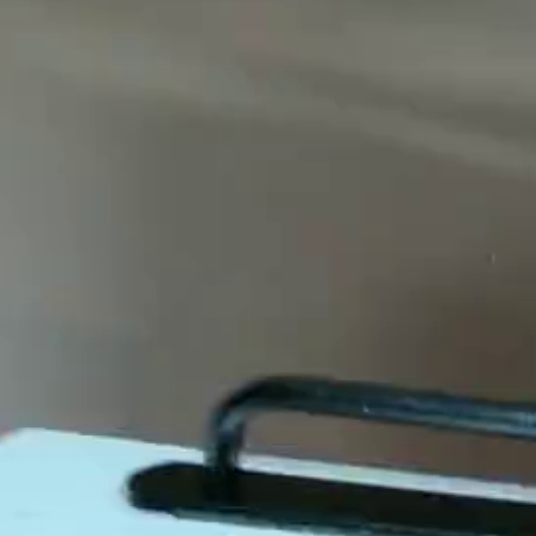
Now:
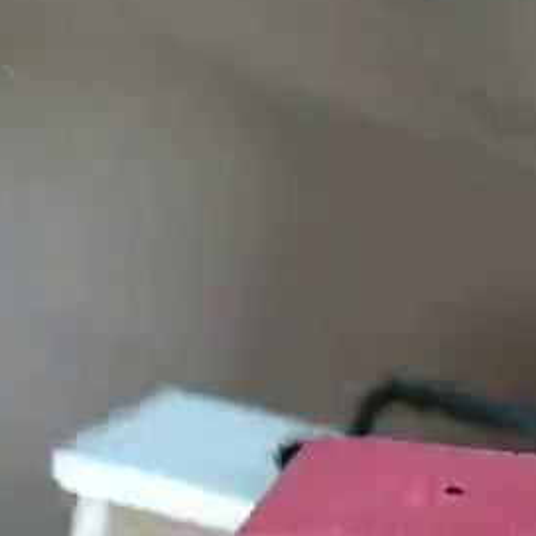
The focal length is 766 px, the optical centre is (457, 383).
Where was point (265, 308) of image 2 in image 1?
[132, 213]
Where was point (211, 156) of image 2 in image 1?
[33, 47]
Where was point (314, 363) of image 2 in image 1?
[202, 265]
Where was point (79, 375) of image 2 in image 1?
out of view
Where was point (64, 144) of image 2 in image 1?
out of view
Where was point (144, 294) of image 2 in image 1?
out of view
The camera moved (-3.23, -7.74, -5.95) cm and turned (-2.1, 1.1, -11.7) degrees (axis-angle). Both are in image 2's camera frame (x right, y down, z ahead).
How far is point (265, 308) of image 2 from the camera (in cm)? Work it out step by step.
In image 1: (132, 213)
Lens distortion: small
With the camera's turn undone = (132, 213) rotated by (2.1, -1.1, 11.7) degrees = (156, 117)
Parallax in y = 117 - 308 = -191 px
Pixels from centre = 117 - 383 = -266 px
Depth = (focal length × move down - pixels from centre × move ahead) / parallax = (766 × (-7.74) - (-266) × (-5.95)) / (-191) = (-5928.84 - 1582.7) / (-191) = -7511.54 / (-191) = 39.3 cm
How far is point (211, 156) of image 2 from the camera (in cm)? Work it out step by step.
In image 1: (33, 47)
Lens distortion: too large to triangulate
Depth ≈ 37.0 cm
